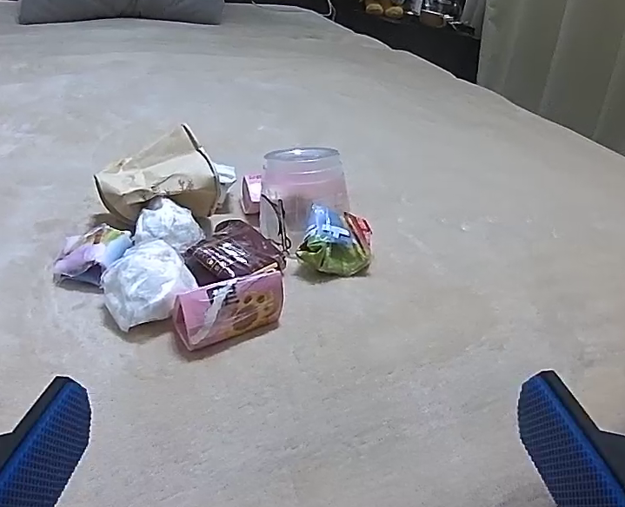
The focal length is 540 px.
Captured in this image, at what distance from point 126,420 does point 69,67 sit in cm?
74.5

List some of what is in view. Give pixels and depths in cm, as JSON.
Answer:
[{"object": "trash", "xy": [209, 245], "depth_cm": 35.0}, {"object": "pink packet", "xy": [227, 315], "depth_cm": 29.5}]

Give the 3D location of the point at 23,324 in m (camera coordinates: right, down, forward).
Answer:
(-0.169, 0.043, 0.280)

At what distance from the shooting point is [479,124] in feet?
2.742

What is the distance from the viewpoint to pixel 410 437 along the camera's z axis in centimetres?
28.0

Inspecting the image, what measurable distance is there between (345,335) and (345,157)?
1.033 ft

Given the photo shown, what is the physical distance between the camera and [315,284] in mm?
366

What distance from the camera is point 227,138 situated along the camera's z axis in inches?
22.95

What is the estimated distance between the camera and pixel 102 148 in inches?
20.01

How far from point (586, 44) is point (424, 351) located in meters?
1.806

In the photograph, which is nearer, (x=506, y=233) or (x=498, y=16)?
(x=506, y=233)

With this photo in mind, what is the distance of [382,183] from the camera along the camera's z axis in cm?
54.8

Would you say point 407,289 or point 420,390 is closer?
point 420,390

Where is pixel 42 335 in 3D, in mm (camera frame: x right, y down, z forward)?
(-154, 48, 277)

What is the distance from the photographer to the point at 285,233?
15.54 inches

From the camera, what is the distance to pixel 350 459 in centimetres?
26.3

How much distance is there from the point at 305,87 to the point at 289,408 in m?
0.683

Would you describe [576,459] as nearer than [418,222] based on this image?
Yes
